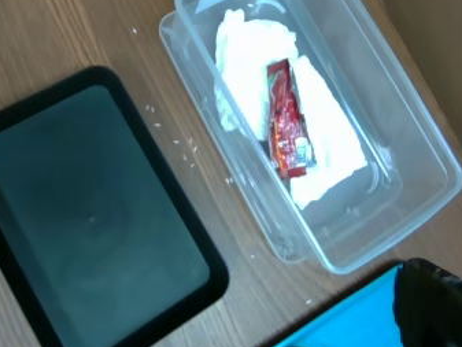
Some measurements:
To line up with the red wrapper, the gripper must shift right.
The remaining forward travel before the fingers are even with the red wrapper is 36.0 centimeters.
